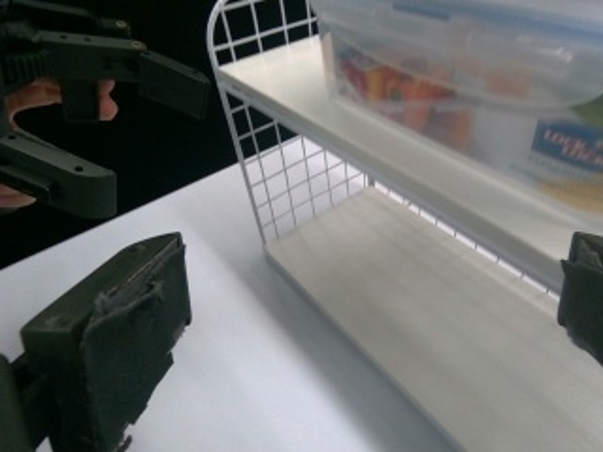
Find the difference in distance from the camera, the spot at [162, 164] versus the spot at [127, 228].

About 58.9 centimeters.

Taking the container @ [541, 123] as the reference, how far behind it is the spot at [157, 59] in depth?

About 9.5 centimeters.

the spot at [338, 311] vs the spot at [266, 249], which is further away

The spot at [266, 249].

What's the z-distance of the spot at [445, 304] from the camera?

About 34.6 centimeters.

